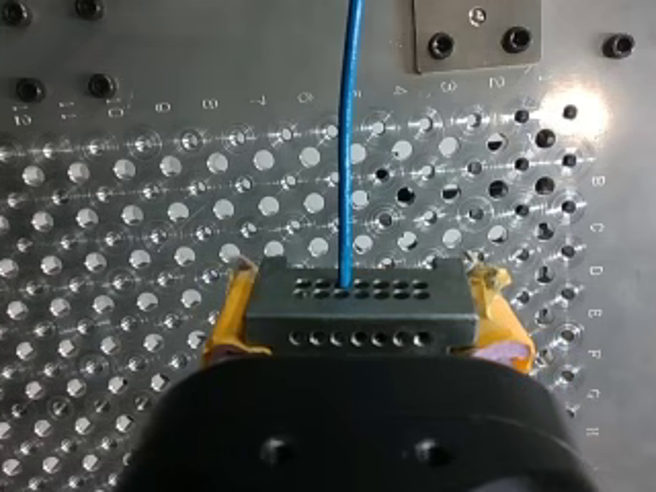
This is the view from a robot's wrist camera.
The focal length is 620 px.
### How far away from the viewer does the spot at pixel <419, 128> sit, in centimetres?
~26.4 centimetres.

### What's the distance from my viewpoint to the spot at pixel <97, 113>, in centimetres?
~27.1 centimetres.

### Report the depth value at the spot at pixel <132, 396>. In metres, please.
~0.300 metres.

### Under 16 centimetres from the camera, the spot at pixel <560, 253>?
No.

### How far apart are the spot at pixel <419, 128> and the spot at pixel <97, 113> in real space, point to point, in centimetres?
~13.7 centimetres.

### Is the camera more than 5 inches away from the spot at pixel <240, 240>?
Yes.

